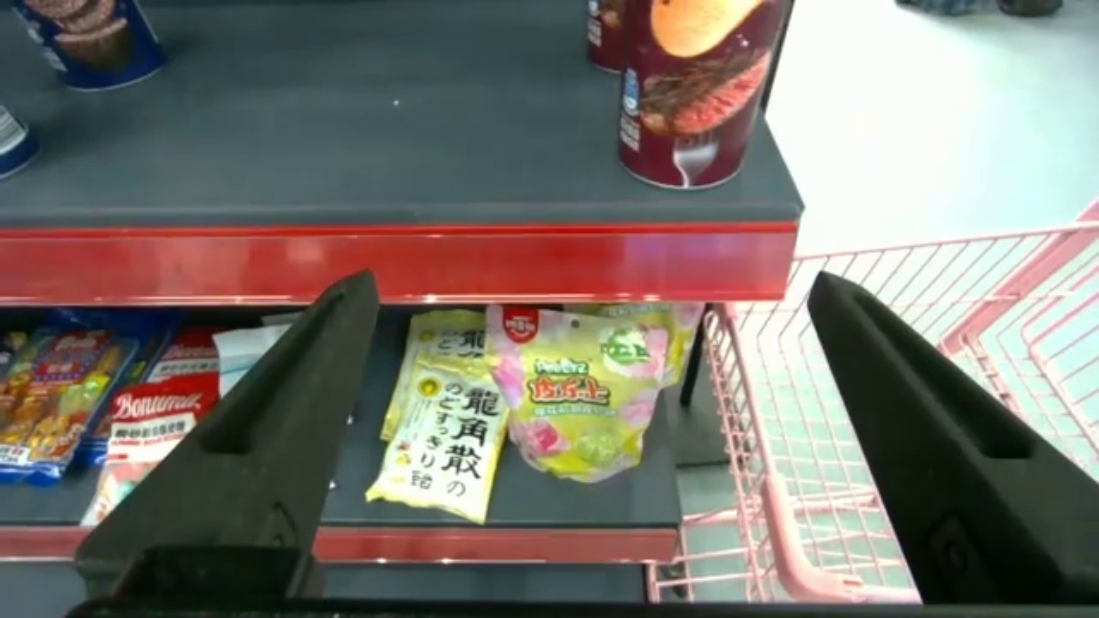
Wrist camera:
If a laser dot intended for the blue can at [93, 35] fell on the maroon can at [699, 45], would the dot be off to the right or left of where it should be? -> right
Moving sideways, through which edge could the blue can at [93, 35] leave the frame after the shorter trip: right or left? -> left
If a horizontal line sweeps down the photo from its top edge, which would it touch first, the blue can at [93, 35] or the yellow packet at [440, 460]? -> the blue can
Measuring each object's horizontal distance from the right edge of the image, which is closer, the maroon can at [699, 45] or the yellow packet at [440, 460]? -> the maroon can
If you set aside whichever of the blue can at [93, 35] and the maroon can at [699, 45] is farther from the camera, is the maroon can at [699, 45] what remains? -> yes
